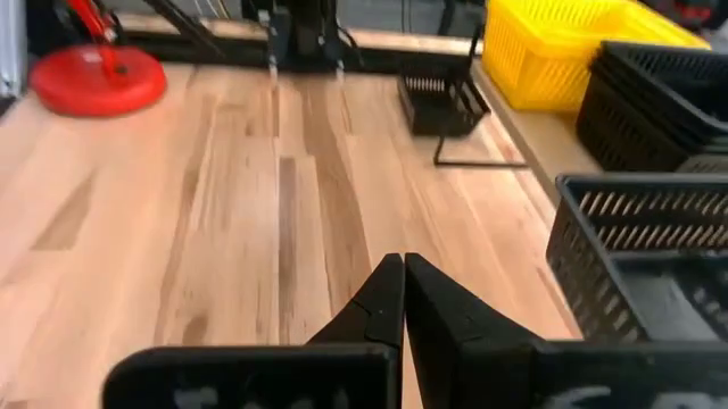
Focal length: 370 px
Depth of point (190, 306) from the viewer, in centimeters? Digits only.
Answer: 31.1
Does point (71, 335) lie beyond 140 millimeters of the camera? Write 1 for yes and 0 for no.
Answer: 1
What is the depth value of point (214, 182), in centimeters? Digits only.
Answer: 41.5
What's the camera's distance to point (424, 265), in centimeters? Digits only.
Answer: 9.4
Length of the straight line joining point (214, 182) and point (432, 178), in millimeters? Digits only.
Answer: 263
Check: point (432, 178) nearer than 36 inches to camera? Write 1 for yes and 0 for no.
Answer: 1
